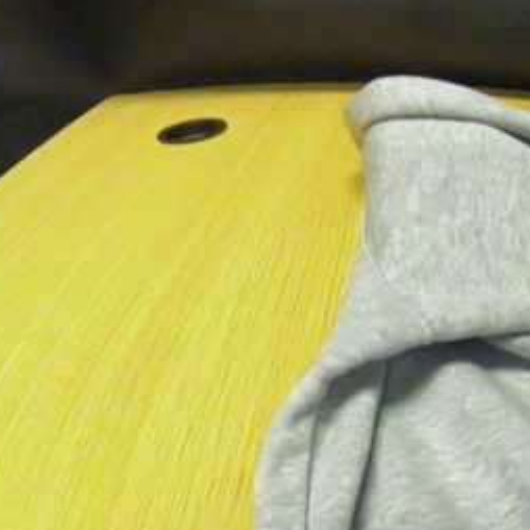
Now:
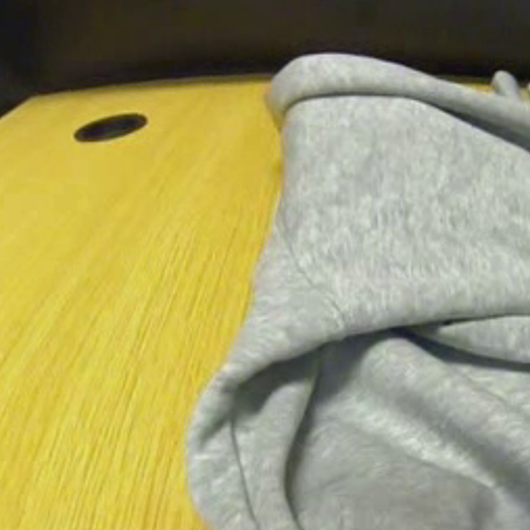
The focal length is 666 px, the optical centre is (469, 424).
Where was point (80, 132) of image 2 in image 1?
[162, 134]
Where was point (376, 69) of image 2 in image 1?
[449, 94]
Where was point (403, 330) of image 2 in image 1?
[478, 340]
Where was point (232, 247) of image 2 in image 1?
[315, 252]
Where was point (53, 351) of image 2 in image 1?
[150, 341]
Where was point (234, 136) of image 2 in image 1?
[312, 144]
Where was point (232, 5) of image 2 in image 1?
[306, 18]
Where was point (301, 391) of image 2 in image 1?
[385, 384]
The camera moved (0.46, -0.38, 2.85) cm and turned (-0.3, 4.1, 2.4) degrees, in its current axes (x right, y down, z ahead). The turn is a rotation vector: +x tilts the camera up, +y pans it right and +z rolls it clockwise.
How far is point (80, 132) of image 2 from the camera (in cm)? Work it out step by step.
Match in image 1: (162, 134)
Lens distortion: too large to triangulate
Estimated depth ≈ 38.2 cm
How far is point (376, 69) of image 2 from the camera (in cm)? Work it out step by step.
Match in image 1: (449, 94)
Lens distortion: too large to triangulate
Estimated depth ≈ 25.2 cm
